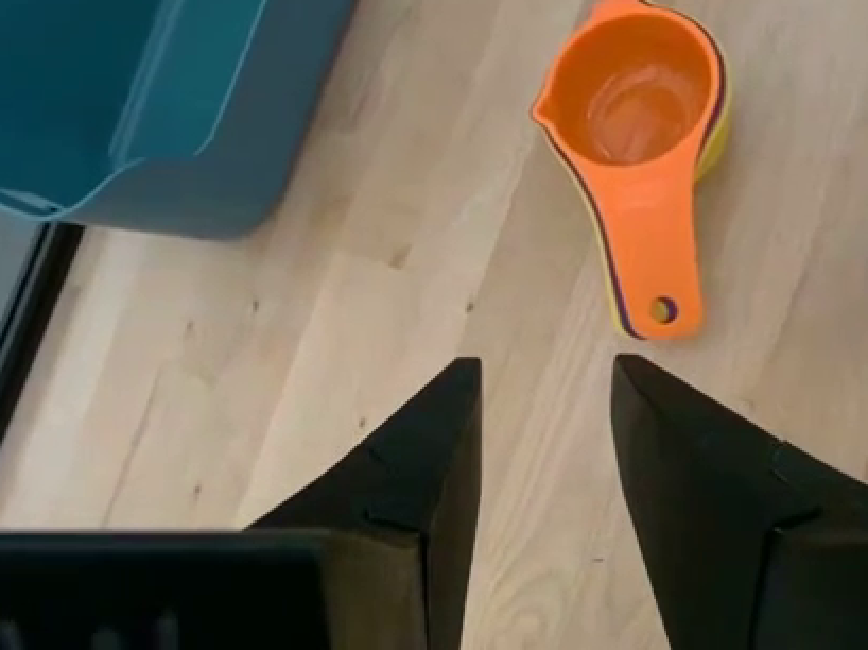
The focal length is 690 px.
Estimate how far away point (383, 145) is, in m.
0.389
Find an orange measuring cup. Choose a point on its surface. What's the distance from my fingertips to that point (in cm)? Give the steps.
Where the fingertips would meet: at (555, 394), depth ≈ 11.0 cm
Orange measuring cup: at (635, 100), depth ≈ 31.5 cm
Ahead = object depth - fingertip depth = 31.5 - 11.0 = 20.5 cm
Right of the fingertips ≈ 5.6 cm
Down from the fingertips ≈ -9.9 cm
Distance = √(ahead² + right² + down²) = √(20.5² + 5.6² + (-9.9)²) = 23.4 cm
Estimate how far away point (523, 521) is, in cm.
31.8
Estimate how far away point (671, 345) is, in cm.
30.7
